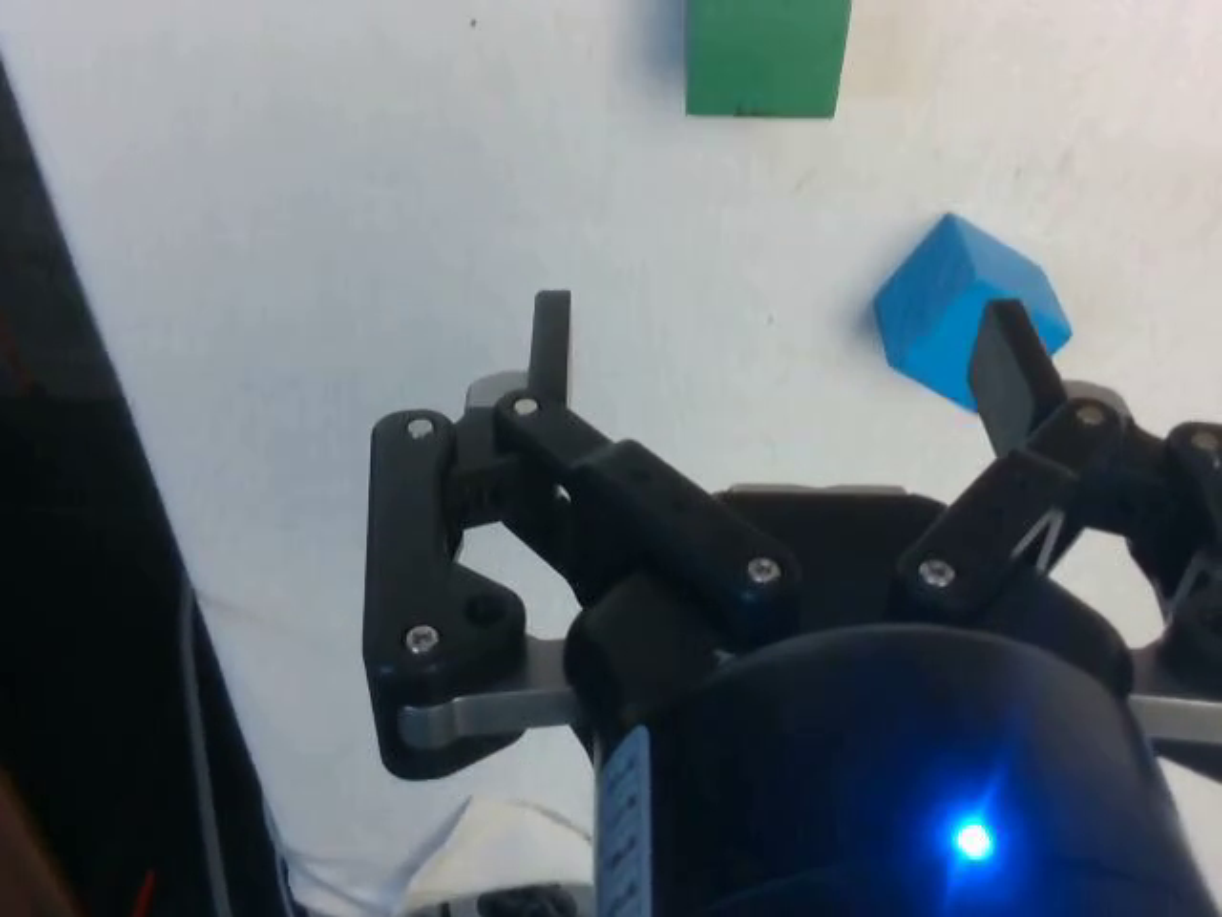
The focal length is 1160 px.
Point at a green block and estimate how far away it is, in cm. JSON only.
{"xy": [766, 58], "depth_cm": 37.1}
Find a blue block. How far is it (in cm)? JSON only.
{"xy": [930, 304], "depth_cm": 44.5}
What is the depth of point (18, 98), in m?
0.444
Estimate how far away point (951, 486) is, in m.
0.558
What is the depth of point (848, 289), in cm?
48.6
